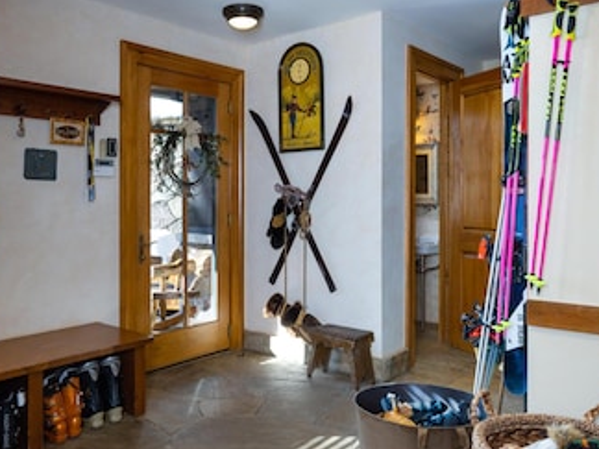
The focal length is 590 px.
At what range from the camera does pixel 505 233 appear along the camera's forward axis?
91.7 inches

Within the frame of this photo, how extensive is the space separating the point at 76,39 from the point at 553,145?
2.64 metres

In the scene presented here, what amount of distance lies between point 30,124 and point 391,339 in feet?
8.58

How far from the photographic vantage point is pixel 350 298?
4.07m

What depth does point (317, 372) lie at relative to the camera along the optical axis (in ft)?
13.3

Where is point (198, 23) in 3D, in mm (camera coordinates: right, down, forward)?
(-687, -1352, 3956)

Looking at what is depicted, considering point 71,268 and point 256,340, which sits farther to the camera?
point 256,340

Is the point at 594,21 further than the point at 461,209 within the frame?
No

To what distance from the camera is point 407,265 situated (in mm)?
4186

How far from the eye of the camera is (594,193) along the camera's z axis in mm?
2083

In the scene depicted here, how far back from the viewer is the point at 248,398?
350 cm

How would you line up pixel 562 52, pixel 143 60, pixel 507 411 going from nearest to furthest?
pixel 562 52 → pixel 507 411 → pixel 143 60

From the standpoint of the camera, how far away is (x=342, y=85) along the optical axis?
13.3 feet

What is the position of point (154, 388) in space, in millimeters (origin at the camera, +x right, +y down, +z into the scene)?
(-913, 1030, 3597)

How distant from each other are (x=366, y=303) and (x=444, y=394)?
146 centimetres

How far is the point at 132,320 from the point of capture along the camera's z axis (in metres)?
3.70

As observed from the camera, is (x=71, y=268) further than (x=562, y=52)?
Yes

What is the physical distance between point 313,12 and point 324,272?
1727mm

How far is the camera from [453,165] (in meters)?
4.91

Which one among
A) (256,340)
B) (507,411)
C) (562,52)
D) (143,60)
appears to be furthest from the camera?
(256,340)

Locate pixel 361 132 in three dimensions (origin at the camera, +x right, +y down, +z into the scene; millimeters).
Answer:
(395, -608, 3982)

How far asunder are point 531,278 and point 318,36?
2.60 metres

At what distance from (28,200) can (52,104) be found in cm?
55
